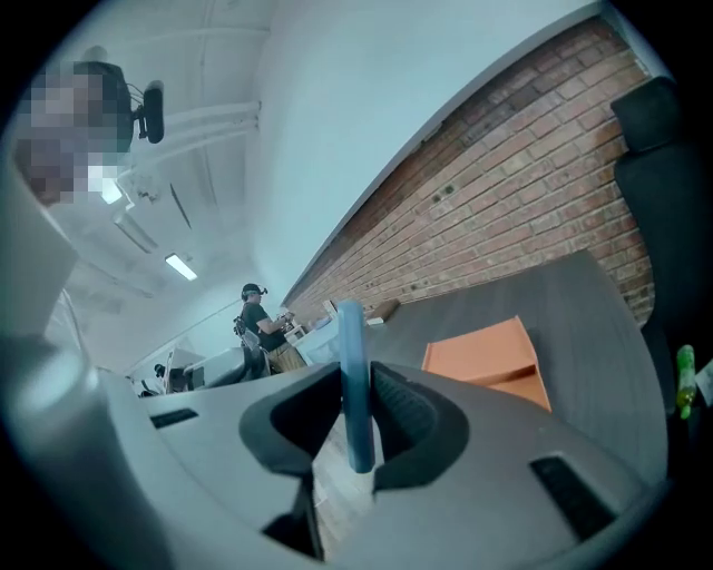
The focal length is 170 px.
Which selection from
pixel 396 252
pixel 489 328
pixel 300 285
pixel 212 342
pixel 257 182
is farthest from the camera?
pixel 212 342

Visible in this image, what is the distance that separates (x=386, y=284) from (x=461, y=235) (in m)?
0.589

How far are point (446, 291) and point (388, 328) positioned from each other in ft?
1.208

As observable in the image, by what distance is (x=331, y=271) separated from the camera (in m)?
1.578

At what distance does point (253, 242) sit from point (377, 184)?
3.033 m

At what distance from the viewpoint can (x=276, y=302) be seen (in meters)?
3.854

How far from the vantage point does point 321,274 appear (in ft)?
5.773

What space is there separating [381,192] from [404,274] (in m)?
0.483

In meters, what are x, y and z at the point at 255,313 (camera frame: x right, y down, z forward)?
(-0.956, 0.305, 1.445)

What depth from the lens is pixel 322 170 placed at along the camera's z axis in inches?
33.81

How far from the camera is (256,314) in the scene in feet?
4.742

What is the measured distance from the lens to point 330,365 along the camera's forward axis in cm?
9.7

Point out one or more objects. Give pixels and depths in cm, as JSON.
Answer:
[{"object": "open orange box", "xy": [481, 360], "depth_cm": 27.9}]

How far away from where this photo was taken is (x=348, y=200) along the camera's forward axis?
33.29 inches

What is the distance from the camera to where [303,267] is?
1665 millimetres

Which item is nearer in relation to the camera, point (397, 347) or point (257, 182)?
point (397, 347)

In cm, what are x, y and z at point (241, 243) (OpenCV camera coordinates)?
(-252.9, -84.0, 322.8)

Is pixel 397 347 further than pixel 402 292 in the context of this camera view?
No
